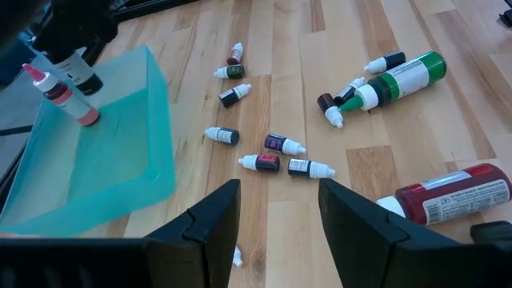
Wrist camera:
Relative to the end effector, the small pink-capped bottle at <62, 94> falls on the left.
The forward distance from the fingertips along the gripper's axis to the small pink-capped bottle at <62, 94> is 0.292 metres.
